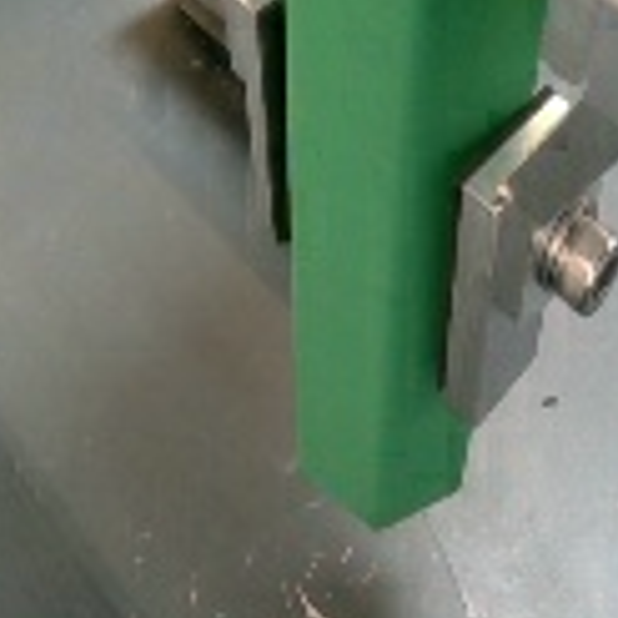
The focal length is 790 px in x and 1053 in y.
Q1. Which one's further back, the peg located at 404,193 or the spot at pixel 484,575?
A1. spot at pixel 484,575

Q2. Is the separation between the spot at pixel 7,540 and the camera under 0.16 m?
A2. No

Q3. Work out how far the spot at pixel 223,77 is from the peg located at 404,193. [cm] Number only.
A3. 21.5

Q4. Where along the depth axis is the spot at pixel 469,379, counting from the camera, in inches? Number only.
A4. 5.2

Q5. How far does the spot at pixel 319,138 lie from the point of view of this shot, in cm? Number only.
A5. 12.4

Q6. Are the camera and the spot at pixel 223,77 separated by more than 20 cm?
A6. Yes

